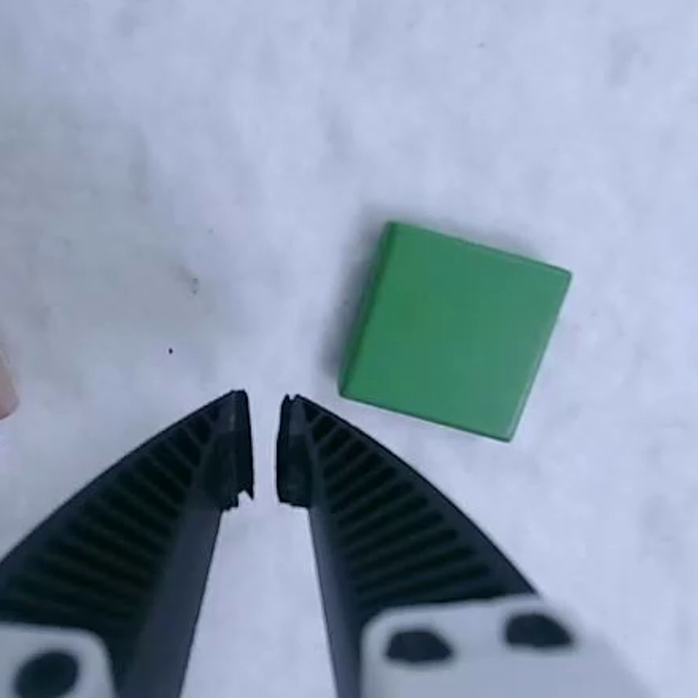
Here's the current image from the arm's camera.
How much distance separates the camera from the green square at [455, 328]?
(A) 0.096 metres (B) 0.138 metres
B

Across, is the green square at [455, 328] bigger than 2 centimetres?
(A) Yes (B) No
A

